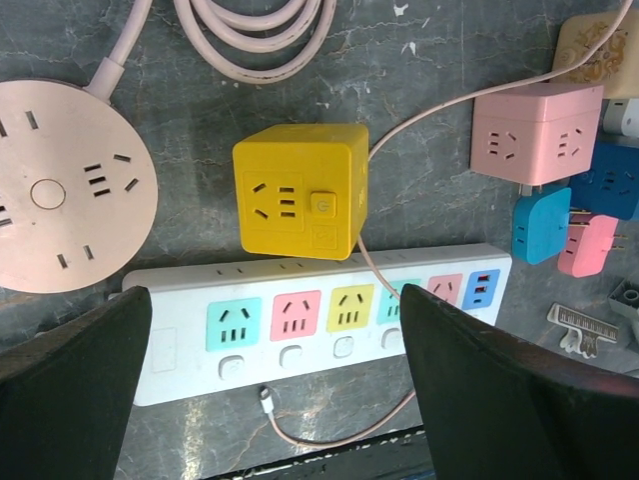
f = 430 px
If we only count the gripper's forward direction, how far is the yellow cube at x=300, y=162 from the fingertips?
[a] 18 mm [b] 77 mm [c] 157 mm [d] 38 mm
[b] 77 mm

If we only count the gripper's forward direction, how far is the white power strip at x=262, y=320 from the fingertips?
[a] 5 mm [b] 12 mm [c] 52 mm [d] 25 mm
[c] 52 mm

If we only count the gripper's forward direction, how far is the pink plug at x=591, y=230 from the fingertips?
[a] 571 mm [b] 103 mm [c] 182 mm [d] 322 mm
[c] 182 mm

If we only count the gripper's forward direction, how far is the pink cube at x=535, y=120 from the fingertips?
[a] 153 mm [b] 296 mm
[a] 153 mm

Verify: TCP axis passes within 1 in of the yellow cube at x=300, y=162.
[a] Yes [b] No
[a] Yes

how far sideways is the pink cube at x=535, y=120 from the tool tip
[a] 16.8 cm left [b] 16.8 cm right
[b] 16.8 cm right

